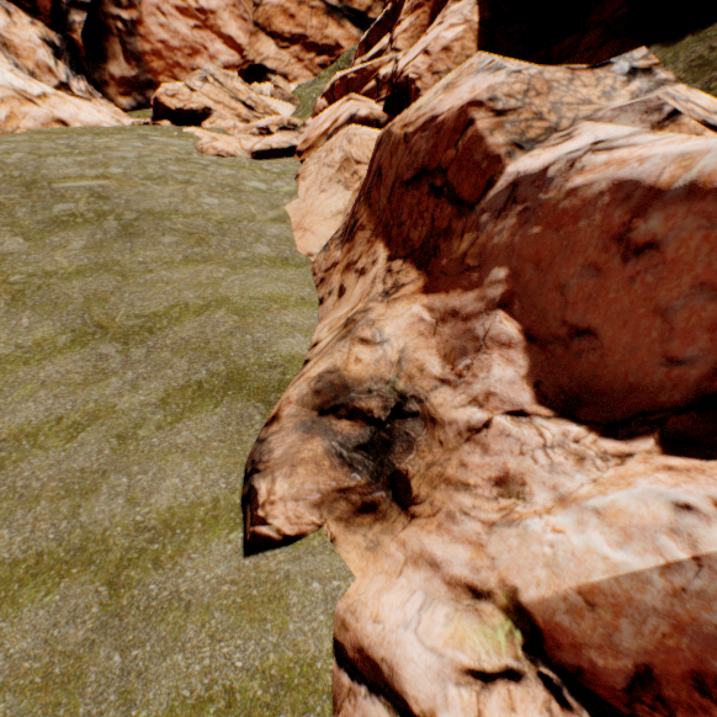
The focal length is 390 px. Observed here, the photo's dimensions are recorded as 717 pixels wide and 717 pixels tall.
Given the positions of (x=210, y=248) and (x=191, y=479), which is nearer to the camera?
(x=191, y=479)

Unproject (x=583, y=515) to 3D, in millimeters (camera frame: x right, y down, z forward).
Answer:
(2886, 2009, 5030)

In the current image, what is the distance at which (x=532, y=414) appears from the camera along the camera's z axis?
6.13m

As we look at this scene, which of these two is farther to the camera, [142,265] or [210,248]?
[210,248]

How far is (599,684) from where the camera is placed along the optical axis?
4465 millimetres

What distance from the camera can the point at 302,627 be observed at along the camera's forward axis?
20.3 feet

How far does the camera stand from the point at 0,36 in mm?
25400

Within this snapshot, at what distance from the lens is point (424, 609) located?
535 centimetres

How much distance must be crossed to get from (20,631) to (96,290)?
8.93 meters

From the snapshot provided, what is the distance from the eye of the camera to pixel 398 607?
558cm

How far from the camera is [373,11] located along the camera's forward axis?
124 ft

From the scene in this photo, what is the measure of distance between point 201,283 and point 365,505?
28.7 ft

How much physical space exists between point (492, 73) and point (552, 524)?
8899 millimetres

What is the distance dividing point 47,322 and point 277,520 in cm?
953

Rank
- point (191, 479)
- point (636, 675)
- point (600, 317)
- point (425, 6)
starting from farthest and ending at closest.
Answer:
point (425, 6)
point (191, 479)
point (600, 317)
point (636, 675)

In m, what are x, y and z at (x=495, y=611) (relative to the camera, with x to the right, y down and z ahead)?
(1.77, 3.25, 5.08)

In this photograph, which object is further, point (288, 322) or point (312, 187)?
point (312, 187)

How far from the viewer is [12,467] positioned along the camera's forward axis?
8419mm

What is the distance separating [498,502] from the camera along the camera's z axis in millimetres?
5928

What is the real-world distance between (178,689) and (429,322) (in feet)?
23.5

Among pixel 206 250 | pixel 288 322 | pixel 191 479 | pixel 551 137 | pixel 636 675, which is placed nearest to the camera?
pixel 636 675

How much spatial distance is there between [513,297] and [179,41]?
44.0 meters

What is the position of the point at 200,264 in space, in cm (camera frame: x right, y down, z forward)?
(-537, -321, 1346)
